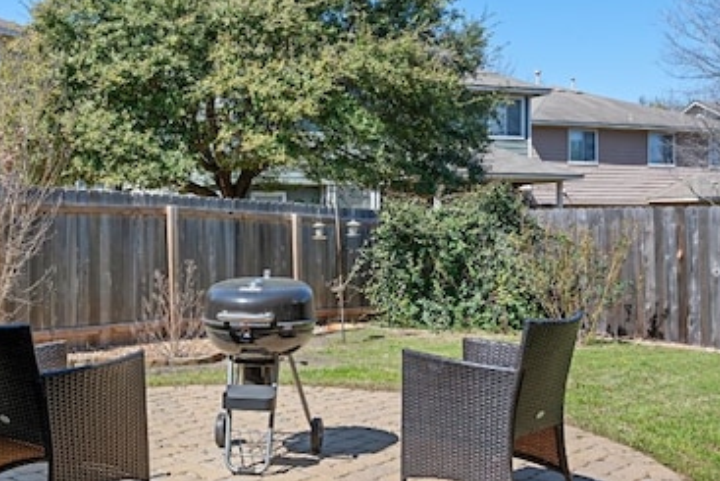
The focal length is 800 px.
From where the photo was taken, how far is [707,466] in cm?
503

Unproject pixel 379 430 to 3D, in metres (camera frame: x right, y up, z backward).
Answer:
(0.13, -1.35, -5.74)

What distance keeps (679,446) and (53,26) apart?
12767 millimetres

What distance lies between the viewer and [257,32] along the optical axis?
1409 cm

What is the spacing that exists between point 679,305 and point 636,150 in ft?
59.2

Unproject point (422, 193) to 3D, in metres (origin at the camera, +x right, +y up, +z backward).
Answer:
(1.24, 0.96, -16.44)

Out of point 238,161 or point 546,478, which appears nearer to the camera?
point 546,478

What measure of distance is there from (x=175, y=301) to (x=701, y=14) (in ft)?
43.3

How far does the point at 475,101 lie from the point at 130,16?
737cm

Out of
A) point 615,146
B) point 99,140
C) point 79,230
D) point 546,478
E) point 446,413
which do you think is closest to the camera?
point 446,413

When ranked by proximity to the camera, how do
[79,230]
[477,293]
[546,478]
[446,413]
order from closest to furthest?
[446,413] → [546,478] → [79,230] → [477,293]

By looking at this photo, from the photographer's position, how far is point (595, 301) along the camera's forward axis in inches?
419

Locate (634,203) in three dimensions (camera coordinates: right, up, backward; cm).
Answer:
(878, 121, -2711)

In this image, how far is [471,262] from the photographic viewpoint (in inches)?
458

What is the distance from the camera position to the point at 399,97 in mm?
15333

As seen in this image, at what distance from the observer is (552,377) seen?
13.2ft

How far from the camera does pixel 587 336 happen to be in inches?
415

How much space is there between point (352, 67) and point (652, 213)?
5737mm

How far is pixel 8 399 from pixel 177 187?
11.6 m

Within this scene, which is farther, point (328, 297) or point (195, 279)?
point (328, 297)

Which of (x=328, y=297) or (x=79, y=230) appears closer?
(x=79, y=230)

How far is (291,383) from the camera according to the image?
292 inches

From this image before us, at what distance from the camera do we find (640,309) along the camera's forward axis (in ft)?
35.5
